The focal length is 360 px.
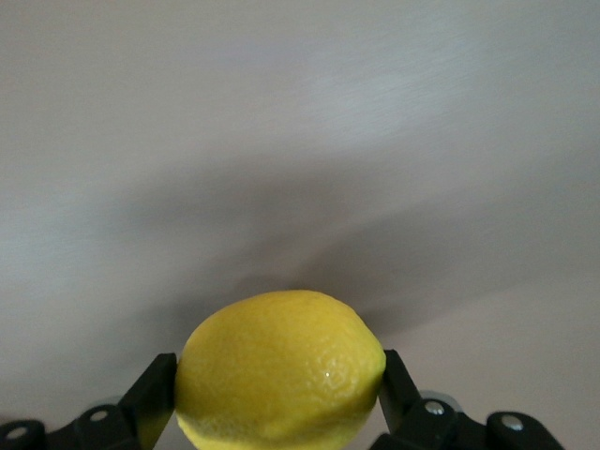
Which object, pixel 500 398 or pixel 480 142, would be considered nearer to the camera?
pixel 480 142

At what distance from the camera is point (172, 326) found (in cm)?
21.0

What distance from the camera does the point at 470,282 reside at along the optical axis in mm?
194

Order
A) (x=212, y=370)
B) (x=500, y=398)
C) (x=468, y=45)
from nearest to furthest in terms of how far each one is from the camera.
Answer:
1. (x=212, y=370)
2. (x=468, y=45)
3. (x=500, y=398)

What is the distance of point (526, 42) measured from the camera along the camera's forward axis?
0.170m

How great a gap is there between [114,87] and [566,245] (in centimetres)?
24.8

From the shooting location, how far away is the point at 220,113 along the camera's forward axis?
18.5 cm

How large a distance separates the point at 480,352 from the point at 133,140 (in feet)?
0.726

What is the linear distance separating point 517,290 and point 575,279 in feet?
0.097

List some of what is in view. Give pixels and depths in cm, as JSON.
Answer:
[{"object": "yellow lemon", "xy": [281, 370], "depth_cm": 11.7}]

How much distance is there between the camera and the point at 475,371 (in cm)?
20.4

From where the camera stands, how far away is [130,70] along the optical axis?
0.601ft

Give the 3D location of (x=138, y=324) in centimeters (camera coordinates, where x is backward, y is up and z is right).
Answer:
(-21.1, -5.7, -9.6)

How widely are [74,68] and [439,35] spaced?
0.601 feet

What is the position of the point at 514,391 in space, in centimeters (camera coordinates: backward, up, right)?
(-20.5, -9.4, 12.1)

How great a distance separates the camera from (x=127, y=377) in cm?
21.8

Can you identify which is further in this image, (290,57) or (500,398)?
(500,398)

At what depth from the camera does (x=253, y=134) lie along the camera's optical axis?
0.186 meters
